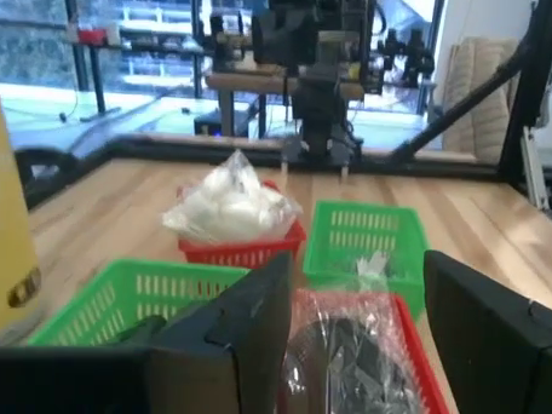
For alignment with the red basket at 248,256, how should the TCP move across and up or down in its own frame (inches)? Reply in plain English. In the gripper's own frame, pointing the fingers straight at the red basket at 248,256 calls for a shift of 3.2 in left and 4.4 in down.
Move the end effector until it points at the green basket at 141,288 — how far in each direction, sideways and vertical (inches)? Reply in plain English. Relative to where the gripper currently aims, the green basket at 141,288 lies 6.3 in left and 4.6 in down.
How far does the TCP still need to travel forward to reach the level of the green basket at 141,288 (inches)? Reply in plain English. To be level with the green basket at 141,288, the gripper must still advance 6.8 in.
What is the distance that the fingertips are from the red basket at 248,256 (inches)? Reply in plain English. Distance from the claw tips to the red basket at 248,256 is estimated at 10.2 in.
